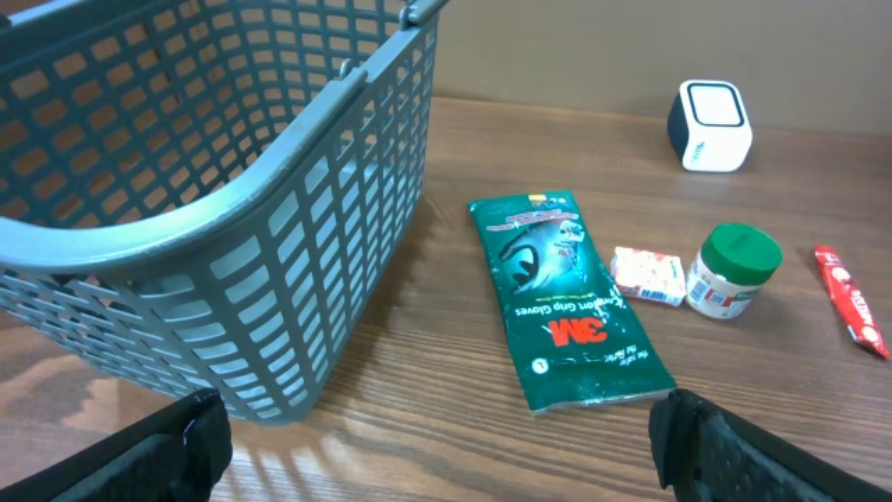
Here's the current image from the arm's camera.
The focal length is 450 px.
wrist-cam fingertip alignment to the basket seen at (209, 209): 0.092 meters to the left and 0.010 meters up
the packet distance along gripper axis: 0.334 meters
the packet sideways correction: 0.125 meters to the right
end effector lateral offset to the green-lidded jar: 0.273 meters to the right
